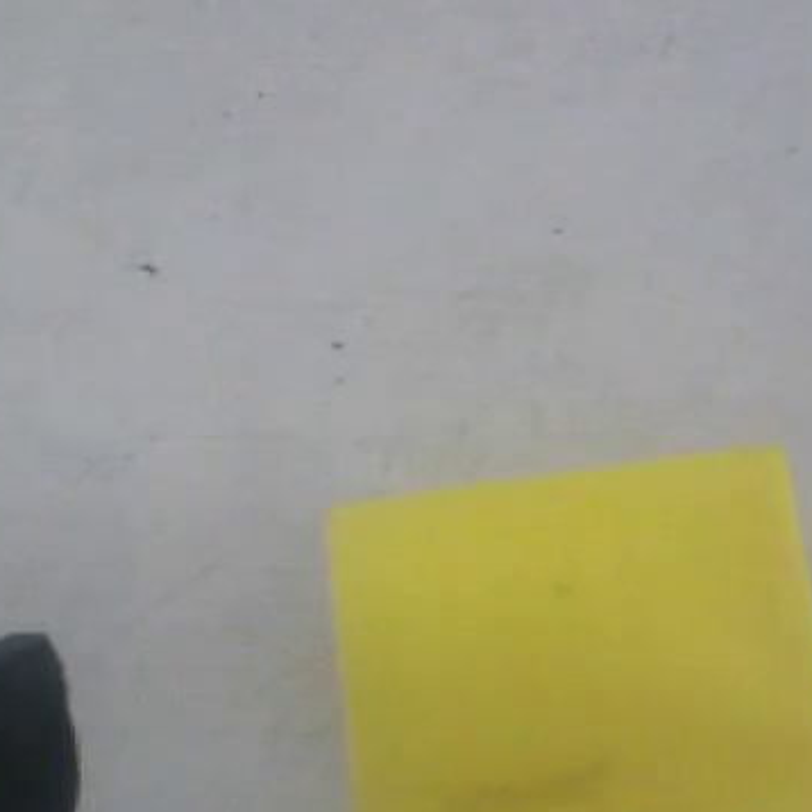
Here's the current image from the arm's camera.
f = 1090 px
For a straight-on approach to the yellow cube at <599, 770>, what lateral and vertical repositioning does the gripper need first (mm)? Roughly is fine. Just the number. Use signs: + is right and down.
(14, 12)

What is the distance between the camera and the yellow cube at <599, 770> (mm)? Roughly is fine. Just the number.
138

